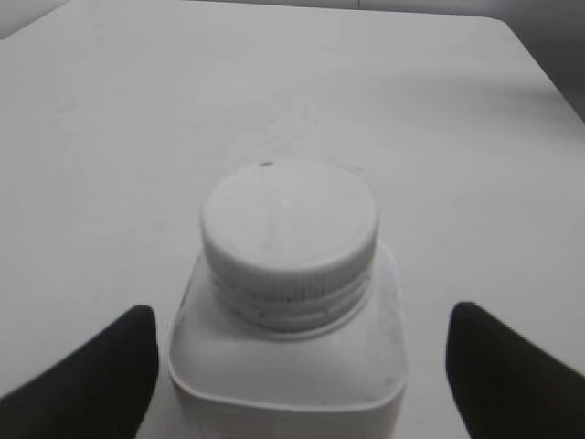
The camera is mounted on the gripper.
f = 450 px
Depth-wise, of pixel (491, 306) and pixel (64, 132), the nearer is pixel (491, 306).
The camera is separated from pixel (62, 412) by 7.5 centimetres.
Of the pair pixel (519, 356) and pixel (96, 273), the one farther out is pixel (96, 273).
